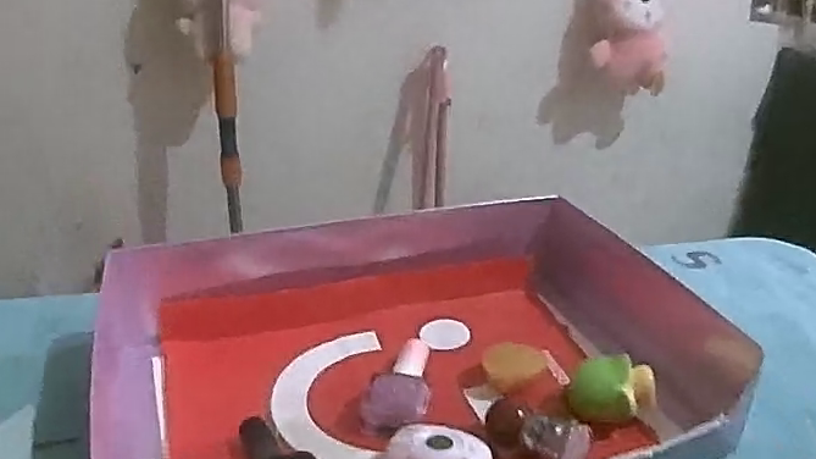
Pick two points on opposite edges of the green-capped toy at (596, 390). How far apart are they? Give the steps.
Real span ≈ 4.9 cm
Edges: (565, 393), (654, 387)
Span in pixels = sqrt((654 - 565)^2 + (393 - 387)^2) = 89 px
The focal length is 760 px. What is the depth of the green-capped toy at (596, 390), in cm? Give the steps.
Distance from the camera = focal length * real span / span in pixels = 760 * 4.9 / 89 = 41.8 cm
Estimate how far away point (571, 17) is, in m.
1.38
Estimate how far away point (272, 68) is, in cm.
125.1
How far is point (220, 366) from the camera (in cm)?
43.2
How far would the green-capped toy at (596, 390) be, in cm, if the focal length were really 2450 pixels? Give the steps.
Distance from the camera = focal length * real span / span in pixels = 2450 * 4.9 / 89 = 134.9 cm
